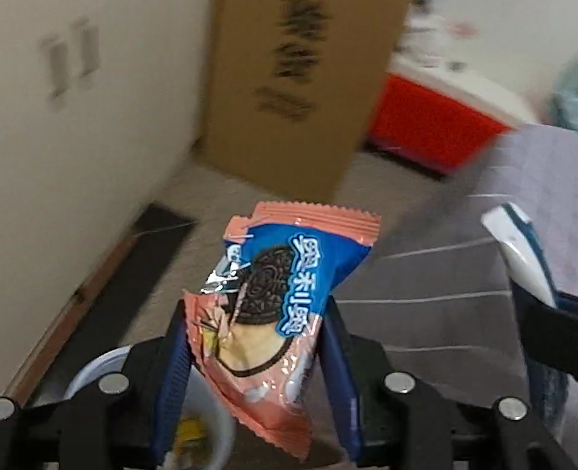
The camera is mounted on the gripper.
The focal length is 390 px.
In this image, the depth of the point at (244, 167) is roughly 1.167 meters.
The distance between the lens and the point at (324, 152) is 1.055 meters.
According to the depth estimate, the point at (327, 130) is 1.002 meters from the camera.
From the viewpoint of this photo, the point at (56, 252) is 0.641 meters away.
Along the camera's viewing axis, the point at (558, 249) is 0.224 meters out.
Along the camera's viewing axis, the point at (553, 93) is 1.313 meters out.
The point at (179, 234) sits 1.025 meters from the camera.
